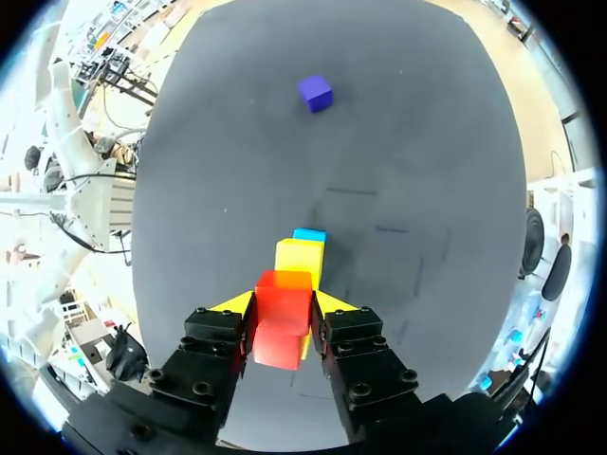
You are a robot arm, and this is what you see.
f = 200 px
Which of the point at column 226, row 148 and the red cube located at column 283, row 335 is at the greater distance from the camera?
The point at column 226, row 148.
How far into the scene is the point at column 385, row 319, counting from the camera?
Approx. 19.7 cm.
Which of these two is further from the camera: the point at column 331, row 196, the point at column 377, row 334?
The point at column 331, row 196.
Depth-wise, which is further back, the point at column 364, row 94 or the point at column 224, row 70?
The point at column 224, row 70.
